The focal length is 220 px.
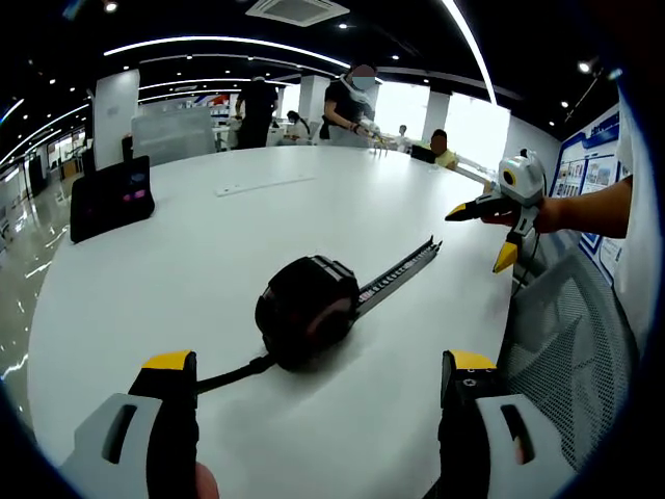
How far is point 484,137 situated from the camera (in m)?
3.54

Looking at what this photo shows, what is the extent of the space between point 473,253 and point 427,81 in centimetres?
589.2

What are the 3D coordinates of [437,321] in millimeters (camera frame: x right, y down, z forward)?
(136, 84, 236)

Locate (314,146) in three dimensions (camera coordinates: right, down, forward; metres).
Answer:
(-0.078, -0.674, 1.278)

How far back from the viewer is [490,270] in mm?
345

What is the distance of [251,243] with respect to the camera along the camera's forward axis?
32.3 cm

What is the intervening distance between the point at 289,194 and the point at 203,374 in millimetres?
432

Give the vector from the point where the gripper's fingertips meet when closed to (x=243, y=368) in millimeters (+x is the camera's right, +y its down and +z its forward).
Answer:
(-74, 39, 43)

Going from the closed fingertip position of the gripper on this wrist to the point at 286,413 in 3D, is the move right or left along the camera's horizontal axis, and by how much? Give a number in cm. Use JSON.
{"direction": "left", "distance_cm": 3.5}

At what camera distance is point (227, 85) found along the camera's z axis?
178.02 inches

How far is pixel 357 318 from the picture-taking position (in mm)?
228

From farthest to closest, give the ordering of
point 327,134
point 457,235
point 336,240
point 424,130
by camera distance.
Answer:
point 424,130 → point 327,134 → point 457,235 → point 336,240

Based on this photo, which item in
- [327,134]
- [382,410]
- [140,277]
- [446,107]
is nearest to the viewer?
[382,410]

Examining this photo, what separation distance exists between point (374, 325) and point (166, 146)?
115.5cm

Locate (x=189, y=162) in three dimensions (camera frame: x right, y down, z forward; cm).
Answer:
(-59.1, -38.9, 76.0)

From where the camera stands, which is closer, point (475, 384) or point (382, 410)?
point (475, 384)

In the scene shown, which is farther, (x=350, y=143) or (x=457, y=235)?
(x=350, y=143)

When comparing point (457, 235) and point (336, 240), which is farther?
point (457, 235)

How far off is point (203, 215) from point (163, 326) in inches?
10.22

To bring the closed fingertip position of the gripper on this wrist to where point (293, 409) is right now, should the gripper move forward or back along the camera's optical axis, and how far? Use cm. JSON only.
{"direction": "forward", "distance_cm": 2.8}

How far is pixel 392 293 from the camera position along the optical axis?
27.1 centimetres

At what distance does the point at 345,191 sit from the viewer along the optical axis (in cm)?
57.5

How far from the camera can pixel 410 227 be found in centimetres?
44.7

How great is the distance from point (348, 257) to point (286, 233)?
0.11m

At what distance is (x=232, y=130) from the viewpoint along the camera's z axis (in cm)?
248.8

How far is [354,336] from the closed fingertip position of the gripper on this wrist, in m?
0.10

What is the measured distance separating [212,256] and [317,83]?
6327 mm
